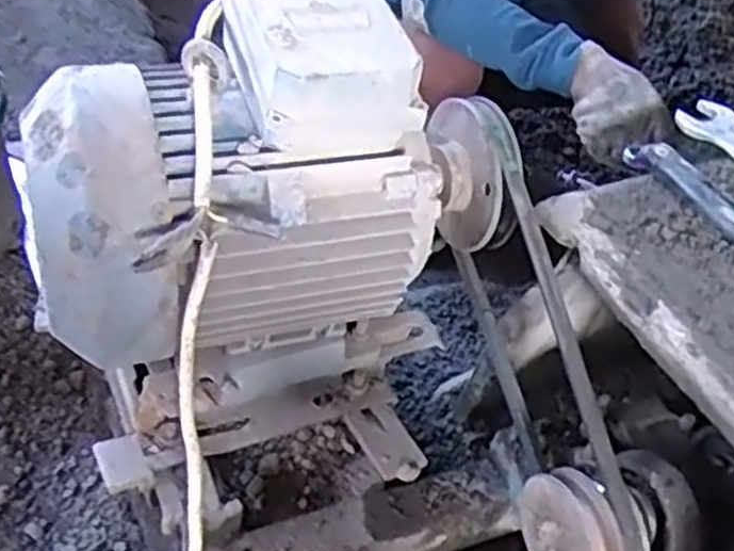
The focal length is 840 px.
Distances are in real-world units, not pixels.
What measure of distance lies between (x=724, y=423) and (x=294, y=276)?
324 mm

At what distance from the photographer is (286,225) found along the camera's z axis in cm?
59.3

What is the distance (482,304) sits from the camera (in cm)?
79.5

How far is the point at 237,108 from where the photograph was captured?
607mm

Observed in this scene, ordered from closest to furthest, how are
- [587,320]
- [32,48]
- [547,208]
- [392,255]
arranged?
[392,255] → [547,208] → [587,320] → [32,48]

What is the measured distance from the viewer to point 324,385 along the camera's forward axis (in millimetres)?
819

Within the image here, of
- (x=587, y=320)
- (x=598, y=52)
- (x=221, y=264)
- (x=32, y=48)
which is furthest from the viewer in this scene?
(x=32, y=48)

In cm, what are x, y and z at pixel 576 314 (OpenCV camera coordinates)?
(20.2, 3.8, 81.1)

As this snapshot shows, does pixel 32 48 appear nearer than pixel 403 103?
No

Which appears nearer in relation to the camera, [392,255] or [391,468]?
[392,255]

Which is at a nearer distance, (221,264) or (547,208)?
(221,264)

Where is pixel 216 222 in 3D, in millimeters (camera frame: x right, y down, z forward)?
(-103, -37, 575)

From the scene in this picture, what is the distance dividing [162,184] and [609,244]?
0.382 meters

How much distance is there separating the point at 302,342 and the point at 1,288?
556 mm

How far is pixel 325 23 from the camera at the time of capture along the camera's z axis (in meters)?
0.588

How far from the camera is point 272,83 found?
1.835 ft

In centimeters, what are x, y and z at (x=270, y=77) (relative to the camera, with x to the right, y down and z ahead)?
(-6.5, -13.3, 56.0)

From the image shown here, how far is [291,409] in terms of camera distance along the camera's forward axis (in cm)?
80.3

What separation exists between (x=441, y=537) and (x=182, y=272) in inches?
15.93

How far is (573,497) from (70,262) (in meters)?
0.404

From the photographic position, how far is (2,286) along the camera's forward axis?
1070 millimetres

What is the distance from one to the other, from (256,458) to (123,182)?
349mm

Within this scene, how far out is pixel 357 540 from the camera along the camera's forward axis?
0.754 m
